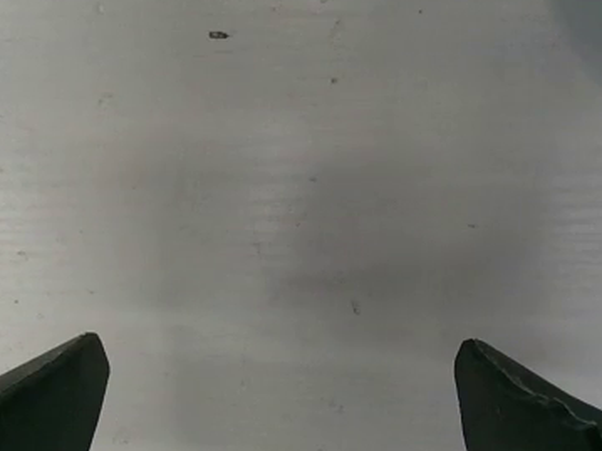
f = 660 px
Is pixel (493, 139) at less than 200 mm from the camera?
yes

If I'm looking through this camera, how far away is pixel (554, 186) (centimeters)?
15.1

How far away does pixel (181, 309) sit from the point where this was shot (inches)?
7.0

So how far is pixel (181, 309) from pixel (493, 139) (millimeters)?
91

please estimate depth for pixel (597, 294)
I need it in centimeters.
15.8

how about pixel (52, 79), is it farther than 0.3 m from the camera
no

